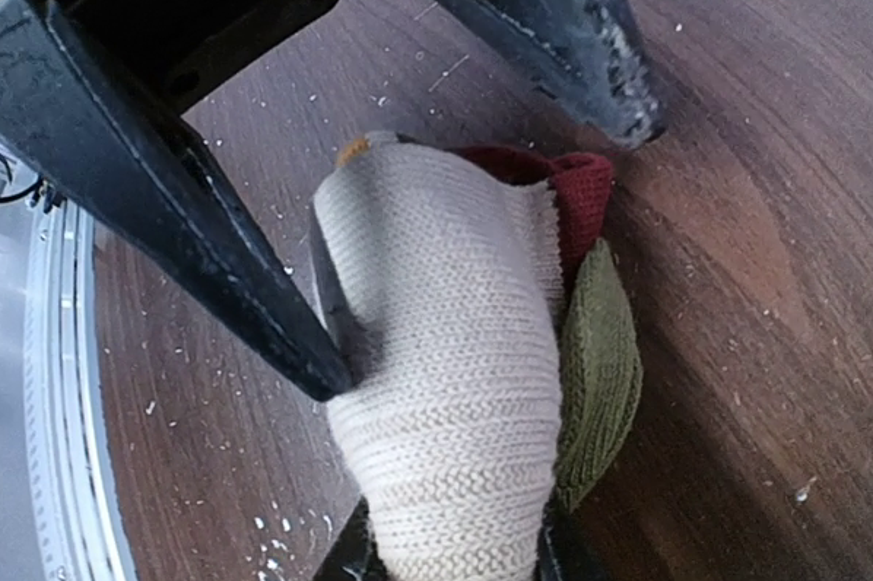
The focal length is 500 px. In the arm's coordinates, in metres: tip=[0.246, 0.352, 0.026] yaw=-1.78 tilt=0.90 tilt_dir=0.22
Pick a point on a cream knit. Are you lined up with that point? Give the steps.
Cream knit: at (444, 251)
Where the gripper would land if it went straight down: (500, 488)
Error right in the image ≈ 0.014 m, after correcting for the viewing angle (in raw pixels, the point is left of the landing spot)
Error up in the image ≈ 0.043 m
Image right, in the arm's axes = (cos(yaw), sin(yaw)) = (cos(-1.78), sin(-1.78)) = (-0.208, -0.978)
Image up, in the arm's axes = (-sin(yaw), cos(yaw)) = (0.978, -0.208)
Move = error right · image right + error up · image up = 0.014 · (-0.208, -0.978) + 0.043 · (0.978, -0.208) = (0.039, -0.023) m
Goal = tip + move = (0.246, 0.352) + (0.039, -0.023) = (0.285, 0.329) m
Distance to move = √(0.039² + (-0.023)²) = 0.045 m
Lined up (within 0.02 m)? 0.045 ≥ 0.02, so no
